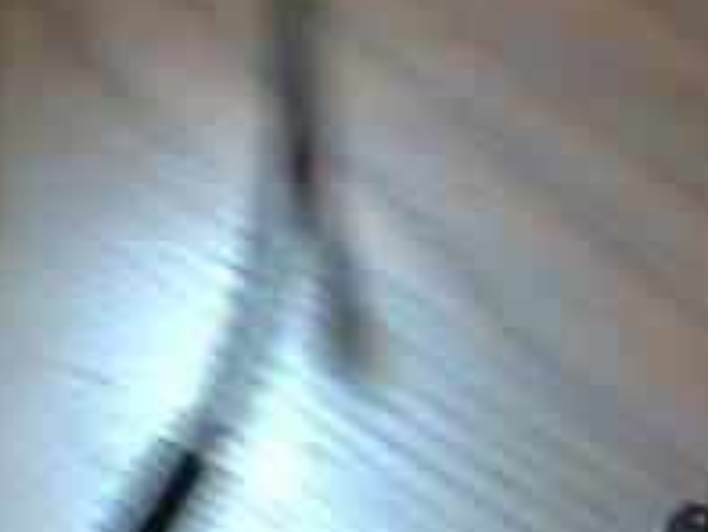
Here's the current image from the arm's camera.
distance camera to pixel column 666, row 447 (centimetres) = 19.7
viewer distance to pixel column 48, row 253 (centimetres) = 22.2
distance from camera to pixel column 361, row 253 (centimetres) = 20.3
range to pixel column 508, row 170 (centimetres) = 19.3
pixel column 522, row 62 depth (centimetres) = 18.8
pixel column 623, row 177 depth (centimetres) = 18.8
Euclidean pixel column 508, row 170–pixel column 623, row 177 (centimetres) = 1.6
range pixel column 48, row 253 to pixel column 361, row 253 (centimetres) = 6.2
